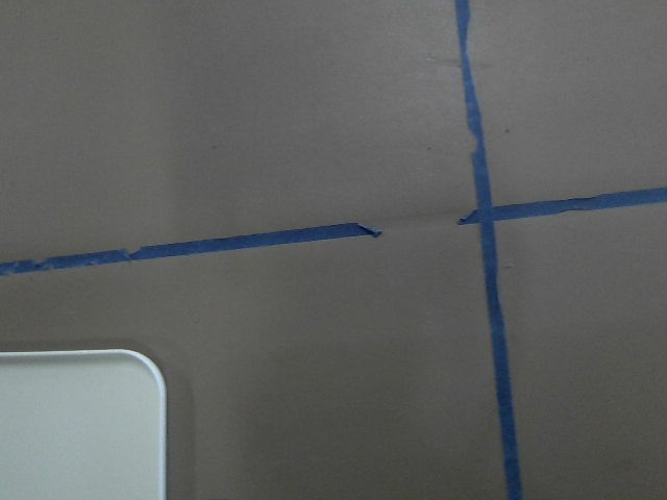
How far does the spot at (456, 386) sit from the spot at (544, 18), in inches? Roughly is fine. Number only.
11

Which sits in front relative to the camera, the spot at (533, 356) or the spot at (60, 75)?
spot at (533, 356)

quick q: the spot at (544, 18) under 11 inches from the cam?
Nope

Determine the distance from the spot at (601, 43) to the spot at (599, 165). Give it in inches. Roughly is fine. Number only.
3

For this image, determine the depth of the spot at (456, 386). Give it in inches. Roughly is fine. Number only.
13

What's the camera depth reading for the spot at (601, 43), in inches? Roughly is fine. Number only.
13

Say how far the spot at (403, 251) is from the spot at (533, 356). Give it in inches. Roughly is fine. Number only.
4

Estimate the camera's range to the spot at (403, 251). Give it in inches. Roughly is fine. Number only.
14

